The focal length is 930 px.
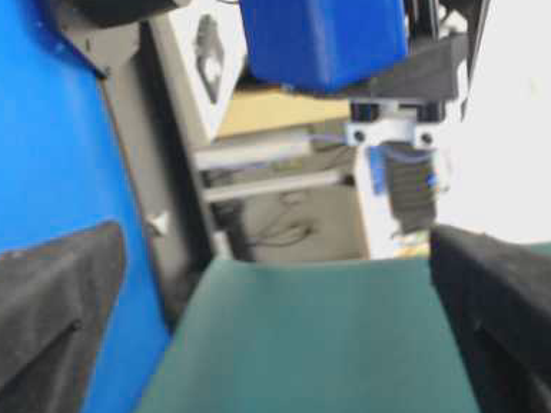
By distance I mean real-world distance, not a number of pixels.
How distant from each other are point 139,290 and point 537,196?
9.428 ft

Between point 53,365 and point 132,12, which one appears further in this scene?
point 132,12

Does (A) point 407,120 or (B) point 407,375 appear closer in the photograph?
(A) point 407,120

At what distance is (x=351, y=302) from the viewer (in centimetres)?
92.3

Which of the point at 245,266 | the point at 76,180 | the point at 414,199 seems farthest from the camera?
the point at 414,199

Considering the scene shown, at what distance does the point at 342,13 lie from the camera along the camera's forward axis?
0.277 m

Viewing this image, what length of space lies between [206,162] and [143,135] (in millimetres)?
1973

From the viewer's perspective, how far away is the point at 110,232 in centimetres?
15.0

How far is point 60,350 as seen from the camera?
5.25 inches

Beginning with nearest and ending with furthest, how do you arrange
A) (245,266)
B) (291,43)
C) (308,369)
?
1. (291,43)
2. (308,369)
3. (245,266)

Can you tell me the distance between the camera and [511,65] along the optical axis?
3380mm

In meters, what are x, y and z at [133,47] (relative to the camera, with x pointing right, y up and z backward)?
(-0.127, 0.142, -0.835)

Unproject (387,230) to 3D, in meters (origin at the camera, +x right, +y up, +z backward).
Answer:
(0.331, -0.072, -2.755)

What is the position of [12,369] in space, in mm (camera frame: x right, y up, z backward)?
(-32, -20, -112)

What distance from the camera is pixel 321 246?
3.497 m

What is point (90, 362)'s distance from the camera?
142mm

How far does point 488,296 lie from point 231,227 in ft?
10.418

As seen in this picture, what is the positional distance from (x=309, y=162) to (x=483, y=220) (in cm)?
93.7

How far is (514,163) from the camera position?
3468 mm

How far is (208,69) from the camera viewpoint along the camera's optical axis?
4.097ft

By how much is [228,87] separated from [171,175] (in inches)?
16.58

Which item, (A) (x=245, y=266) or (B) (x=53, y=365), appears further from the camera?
(A) (x=245, y=266)

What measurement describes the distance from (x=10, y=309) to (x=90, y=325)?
3.1 centimetres
